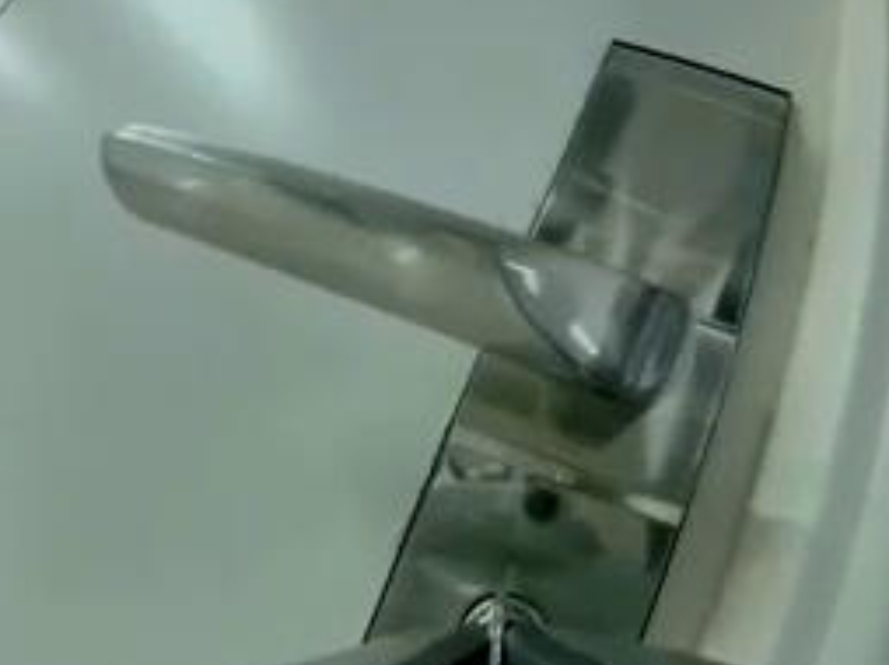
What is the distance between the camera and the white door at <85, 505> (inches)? about 5.9 in
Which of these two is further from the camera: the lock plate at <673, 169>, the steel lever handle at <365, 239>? the lock plate
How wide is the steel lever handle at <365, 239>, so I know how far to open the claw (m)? about 0.021 m
